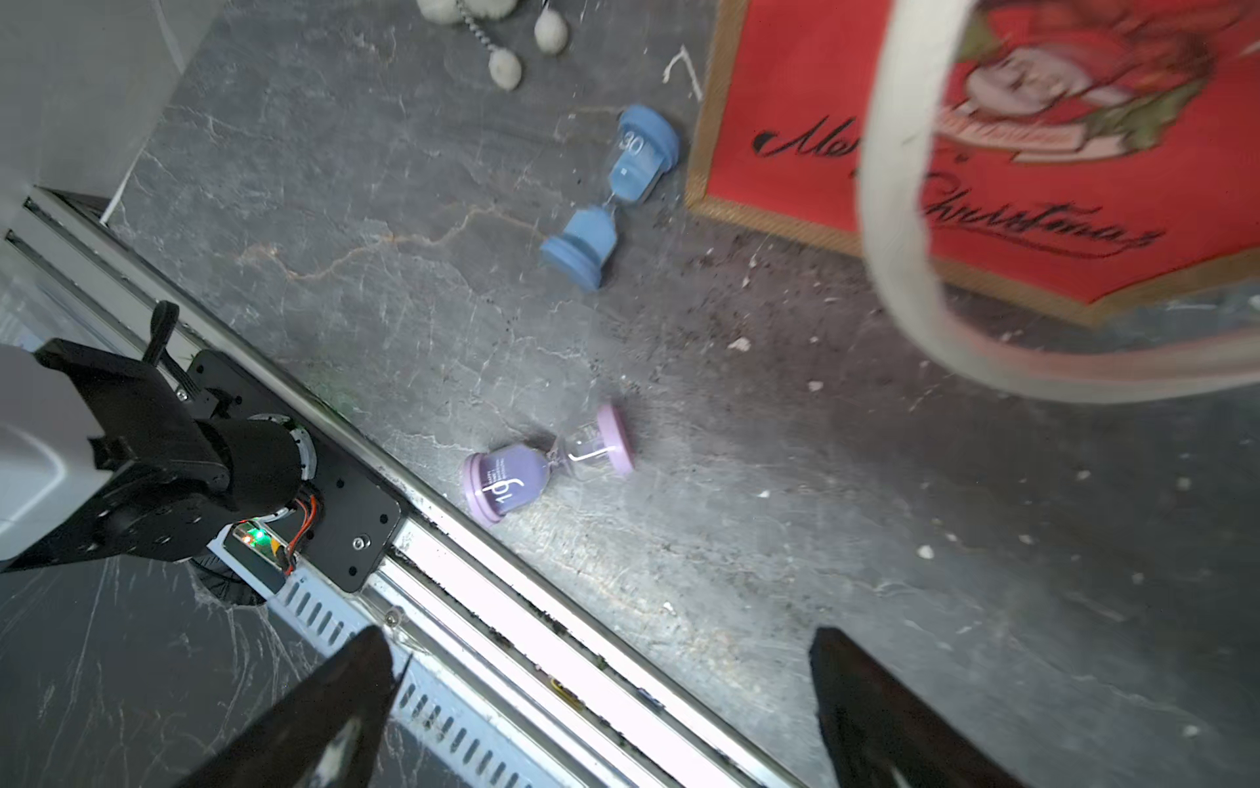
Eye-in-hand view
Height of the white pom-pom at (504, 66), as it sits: 19 mm
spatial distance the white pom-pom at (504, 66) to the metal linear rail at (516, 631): 357 mm
